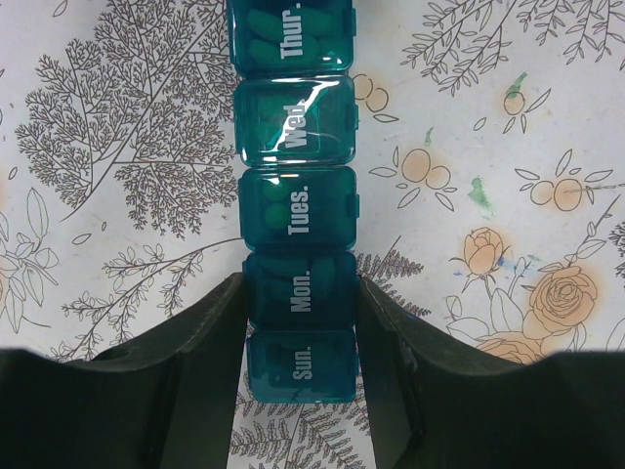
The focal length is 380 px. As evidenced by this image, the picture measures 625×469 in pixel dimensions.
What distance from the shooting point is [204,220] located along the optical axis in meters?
0.154

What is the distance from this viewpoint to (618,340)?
15.8 centimetres

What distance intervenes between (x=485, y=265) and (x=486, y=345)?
0.035 m

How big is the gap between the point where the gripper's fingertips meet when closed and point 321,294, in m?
0.017

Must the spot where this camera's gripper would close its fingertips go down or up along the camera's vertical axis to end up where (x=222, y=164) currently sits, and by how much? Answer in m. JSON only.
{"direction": "up", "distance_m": 0.047}

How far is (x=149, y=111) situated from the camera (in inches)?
5.81

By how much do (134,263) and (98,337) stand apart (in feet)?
0.124

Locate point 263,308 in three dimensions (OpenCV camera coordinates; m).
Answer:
(-0.015, 0.025, 0.136)

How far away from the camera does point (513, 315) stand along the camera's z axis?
157 mm

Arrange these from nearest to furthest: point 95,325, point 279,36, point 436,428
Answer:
point 436,428
point 279,36
point 95,325

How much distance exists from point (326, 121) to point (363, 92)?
0.031 m

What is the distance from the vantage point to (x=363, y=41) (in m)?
0.141

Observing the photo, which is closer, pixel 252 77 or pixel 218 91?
pixel 252 77

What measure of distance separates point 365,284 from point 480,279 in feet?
0.186

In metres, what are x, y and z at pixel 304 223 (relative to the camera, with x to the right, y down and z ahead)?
(0.000, -0.005, 0.130)

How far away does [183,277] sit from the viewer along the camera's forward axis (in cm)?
15.8

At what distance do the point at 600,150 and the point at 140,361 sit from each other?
17.2cm

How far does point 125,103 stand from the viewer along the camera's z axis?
0.147 metres

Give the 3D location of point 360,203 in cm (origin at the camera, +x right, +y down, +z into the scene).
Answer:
(2.2, -1.3, 15.1)

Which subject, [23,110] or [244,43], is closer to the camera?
[244,43]

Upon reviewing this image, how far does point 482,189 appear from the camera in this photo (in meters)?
0.149

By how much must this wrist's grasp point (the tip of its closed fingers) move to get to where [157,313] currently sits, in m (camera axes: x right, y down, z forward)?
(-0.061, 0.014, 0.012)

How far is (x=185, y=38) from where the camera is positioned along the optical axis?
0.143 metres

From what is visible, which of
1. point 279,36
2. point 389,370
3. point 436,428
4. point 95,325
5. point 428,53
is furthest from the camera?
point 95,325

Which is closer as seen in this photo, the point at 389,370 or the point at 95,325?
the point at 389,370

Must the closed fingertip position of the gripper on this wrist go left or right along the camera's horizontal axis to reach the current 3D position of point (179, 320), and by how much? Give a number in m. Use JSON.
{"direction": "left", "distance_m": 0.030}

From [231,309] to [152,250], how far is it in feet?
0.201
